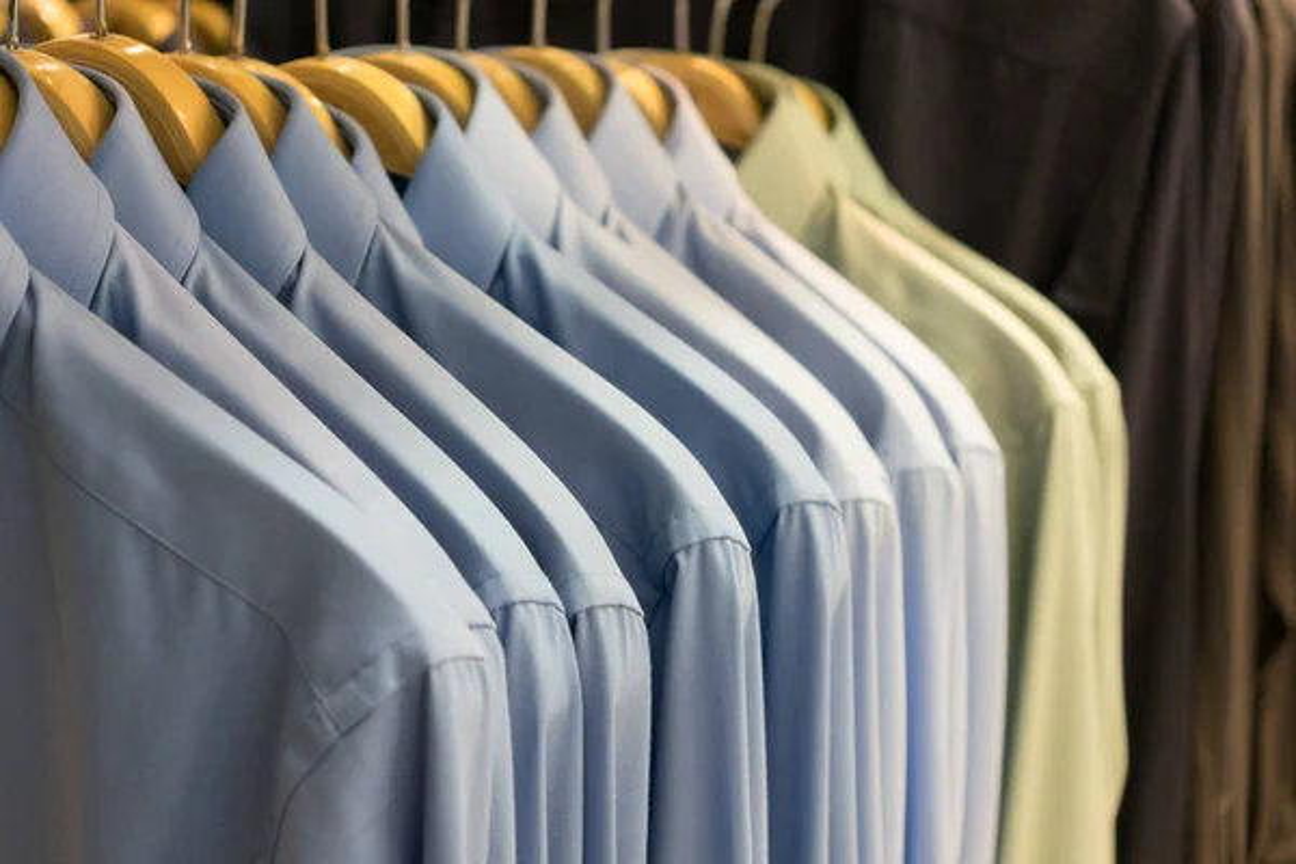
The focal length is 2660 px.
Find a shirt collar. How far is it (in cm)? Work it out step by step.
Pixel: (247, 199)
Edges: (204, 81), (277, 290)
Apparent size = sqrt((277 - 204)^2 + (290 - 81)^2) = 221 px
Physical size ≈ 11.8 cm
Depth = focal length * physical size / apparent size = 2660 * 11.8 / 221 = 142.0 cm
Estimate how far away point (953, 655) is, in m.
1.593
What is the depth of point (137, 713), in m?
1.243
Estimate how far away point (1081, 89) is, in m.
1.919
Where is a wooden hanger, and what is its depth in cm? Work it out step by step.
Pixel: (711, 93)
Edges: (631, 50), (757, 130)
Apparent size = sqrt((757 - 631)^2 + (130 - 50)^2) = 149 px
Physical size ≈ 10.2 cm
Depth = focal length * physical size / apparent size = 2660 * 10.2 / 149 = 182.1 cm
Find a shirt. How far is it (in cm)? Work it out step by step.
Pixel: (1070, 361)
Edges: (824, 89), (1122, 783)
Apparent size = sqrt((1122 - 824)^2 + (783 - 89)^2) = 755 px
Physical size ≈ 49.6 cm
Depth = focal length * physical size / apparent size = 2660 * 49.6 / 755 = 174.7 cm
